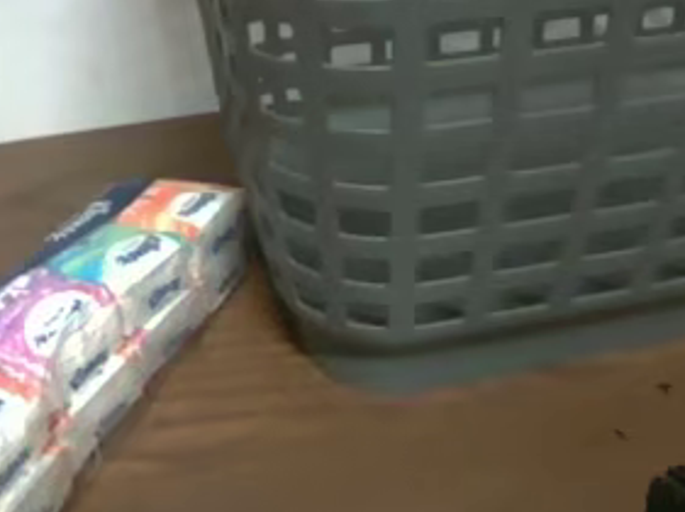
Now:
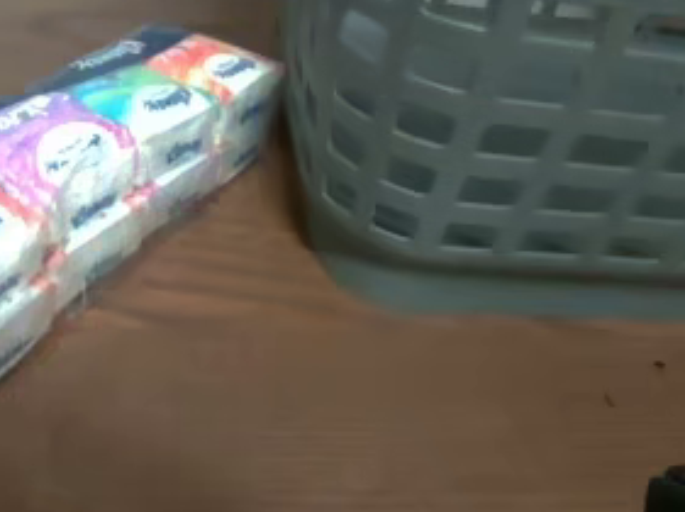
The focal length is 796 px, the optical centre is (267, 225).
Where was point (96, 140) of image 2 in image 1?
[77, 305]
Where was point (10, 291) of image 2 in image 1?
[24, 465]
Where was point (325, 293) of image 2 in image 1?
[326, 394]
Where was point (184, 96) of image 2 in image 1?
[153, 243]
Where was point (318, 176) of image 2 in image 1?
[289, 288]
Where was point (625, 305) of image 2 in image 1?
[615, 337]
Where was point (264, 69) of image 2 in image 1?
[225, 198]
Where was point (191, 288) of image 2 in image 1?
[198, 419]
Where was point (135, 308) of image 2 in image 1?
[149, 451]
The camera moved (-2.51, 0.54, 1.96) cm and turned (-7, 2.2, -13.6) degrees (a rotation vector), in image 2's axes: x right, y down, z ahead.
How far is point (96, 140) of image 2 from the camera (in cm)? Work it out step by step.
Same point in image 1: (77, 305)
Lens distortion: small
Corrected for the turn = (77, 305) rotated by (7, -2.2, 13.6) degrees = (43, 158)
Shift in x = 43 − 96 = -53 px
Pixels from centre = 43 − 267 = -224 px
Depth = (focal length × move right − pixels from centre × move ahead) / shift = (796 × (-2.51) − (-224) × 1.96) / (-53) = (-1997.96 − (-439.04)) / (-53) = -1558.92 / (-53) = 29.4 cm
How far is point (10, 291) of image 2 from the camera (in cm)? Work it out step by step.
Same point in image 1: (24, 465)
Lens distortion: small
Corrected for the turn = (24, 465) rotated by (7, -2.2, 13.6) degrees = (-41, 300)
Shift in x = -41 − 10 = -51 px
Pixels from centre = -41 − 267 = -308 px
Depth = (focal length × move right − pixels from centre × move ahead) / shift = (796 × (-2.51) − (-308) × 1.96) / (-51) = (-1997.96 − (-603.68)) / (-51) = -1394.28 / (-51) = 27.3 cm
